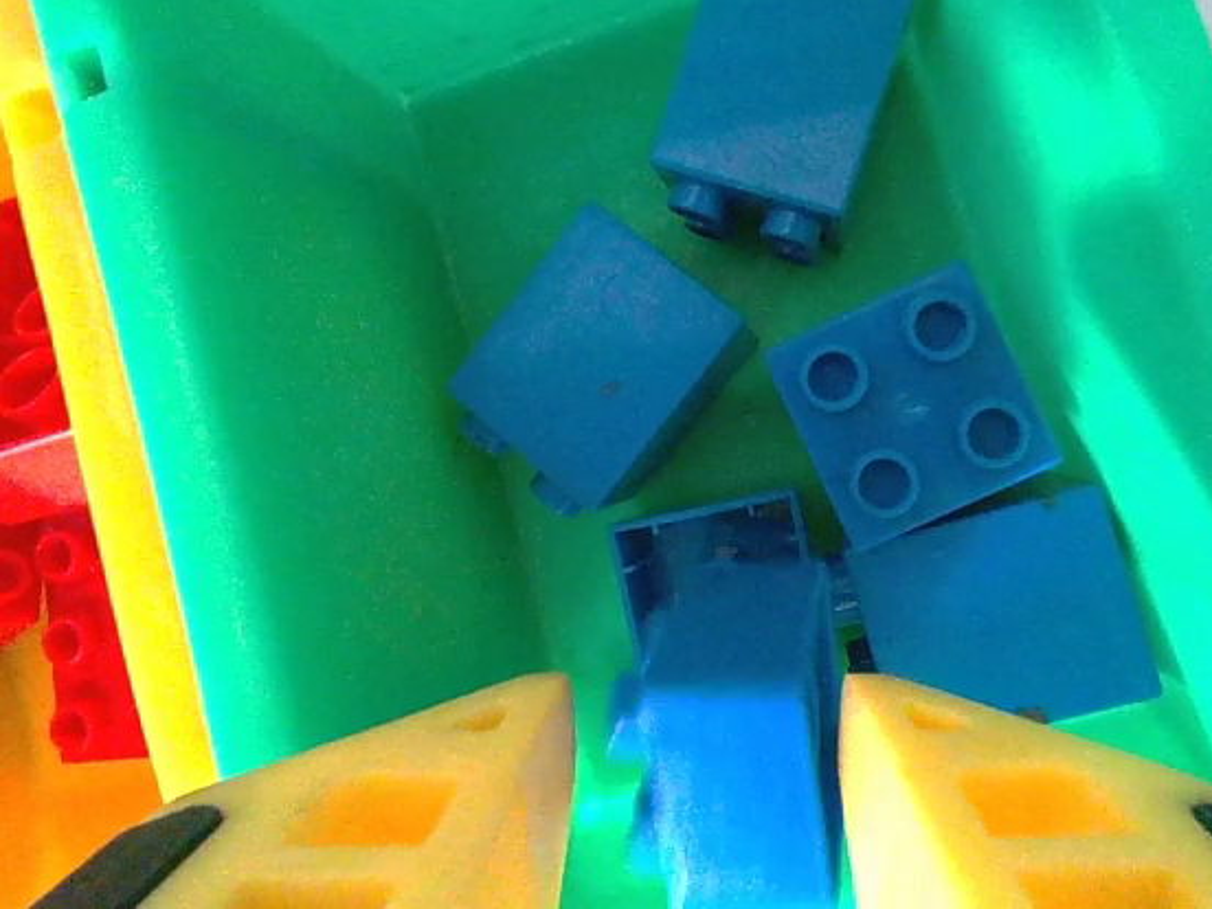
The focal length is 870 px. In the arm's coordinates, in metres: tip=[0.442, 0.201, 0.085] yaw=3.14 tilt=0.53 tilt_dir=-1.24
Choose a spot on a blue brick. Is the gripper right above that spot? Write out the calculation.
Blue brick: pixel (734, 778)
Where the gripper would land: (708, 717)
Gap right in the picture ≈ 0.003 m
Gap up in the picture ≈ -0.004 m
Picture right, in the arm's axes = (cos(yaw), sin(yaw)) = (cos(3.14), sin(3.14)) = (-1.000, 0.002)
Picture up, in the arm's axes = (-sin(yaw), cos(yaw)) = (-0.002, -1.000)
Move = gap right · picture right + gap up · picture up = 0.003 · (-1.000, 0.002) + (-0.004) · (-0.002, -1.000) = (-0.003, 0.004) m
Target = tip + move = (0.442, 0.201) + (-0.003, 0.004) = (0.439, 0.205) m
Length of the move = √((-0.003)² + 0.004²) = 0.005 m
Lined up (within 0.02 m)? 0.005 < 0.02, so yes
